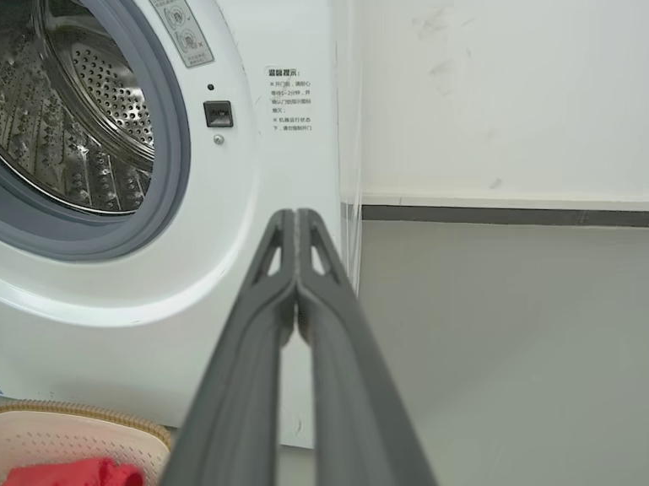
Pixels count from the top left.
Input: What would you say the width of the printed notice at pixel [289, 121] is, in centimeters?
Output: 3.1
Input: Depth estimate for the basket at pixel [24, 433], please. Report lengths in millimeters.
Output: 506
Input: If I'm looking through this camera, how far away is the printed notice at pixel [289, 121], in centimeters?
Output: 31.0
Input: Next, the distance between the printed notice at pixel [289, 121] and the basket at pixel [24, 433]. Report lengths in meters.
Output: 0.521
